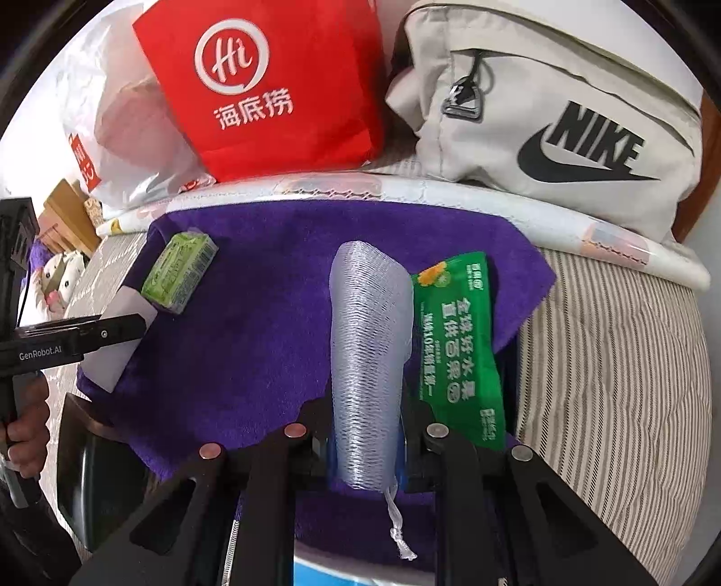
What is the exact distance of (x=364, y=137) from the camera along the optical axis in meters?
0.232

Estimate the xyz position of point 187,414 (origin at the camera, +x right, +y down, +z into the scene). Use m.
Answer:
(-0.128, 0.077, 0.158)

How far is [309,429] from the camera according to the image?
7.9 centimetres

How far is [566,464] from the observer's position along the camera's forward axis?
0.393 ft

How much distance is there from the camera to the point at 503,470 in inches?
2.48

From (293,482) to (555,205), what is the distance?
0.792ft

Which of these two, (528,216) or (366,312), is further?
(528,216)

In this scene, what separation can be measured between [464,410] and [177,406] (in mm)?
193

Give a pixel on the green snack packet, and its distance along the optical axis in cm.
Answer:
[460, 343], 14.2 cm

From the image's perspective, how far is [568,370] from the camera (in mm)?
149

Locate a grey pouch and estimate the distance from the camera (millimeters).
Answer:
(554,117), 132 millimeters

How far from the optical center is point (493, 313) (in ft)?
0.463

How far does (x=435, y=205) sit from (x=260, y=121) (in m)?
0.198

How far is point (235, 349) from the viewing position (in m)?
0.181

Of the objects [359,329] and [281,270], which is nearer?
[359,329]

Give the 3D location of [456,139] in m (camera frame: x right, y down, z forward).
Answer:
(0.071, -0.131, 0.182)

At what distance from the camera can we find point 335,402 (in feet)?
0.296

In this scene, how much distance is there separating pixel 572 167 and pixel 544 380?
6.35 inches

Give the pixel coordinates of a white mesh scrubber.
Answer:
(367,343)

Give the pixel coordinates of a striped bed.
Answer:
(609, 361)

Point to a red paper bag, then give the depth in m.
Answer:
(266, 86), 0.182 m

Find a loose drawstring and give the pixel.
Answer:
(399, 528)

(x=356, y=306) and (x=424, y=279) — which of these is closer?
(x=356, y=306)
